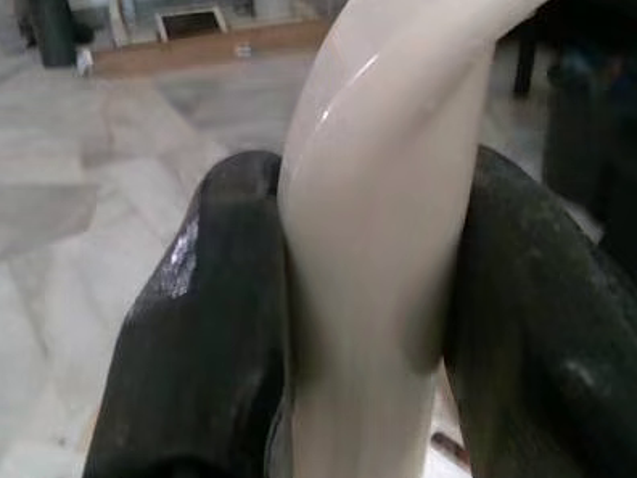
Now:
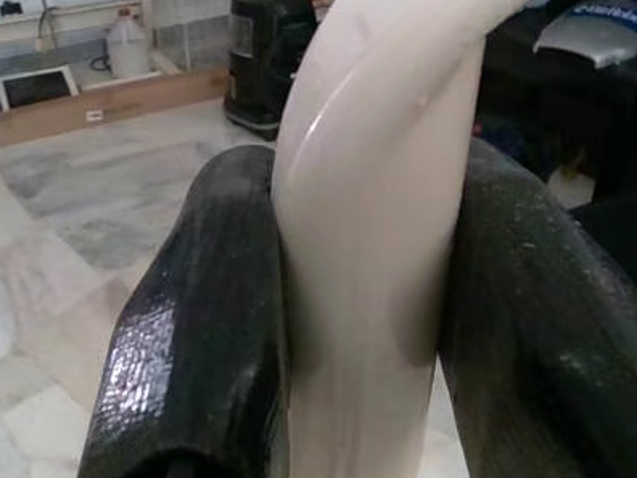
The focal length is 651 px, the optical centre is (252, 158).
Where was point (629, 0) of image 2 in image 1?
out of view
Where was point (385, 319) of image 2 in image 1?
on the gripper
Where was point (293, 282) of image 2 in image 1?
on the gripper
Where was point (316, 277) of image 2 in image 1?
on the gripper
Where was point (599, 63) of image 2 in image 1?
out of view
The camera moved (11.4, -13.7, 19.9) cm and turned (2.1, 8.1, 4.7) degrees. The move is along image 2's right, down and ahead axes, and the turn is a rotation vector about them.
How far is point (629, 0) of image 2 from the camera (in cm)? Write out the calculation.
In image 1: out of view, so can't triangulate
Estimated depth ≈ 121.7 cm
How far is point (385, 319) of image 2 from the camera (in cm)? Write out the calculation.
In image 1: it moves with the camera, so can't triangulate
Estimated depth ≈ 7.5 cm
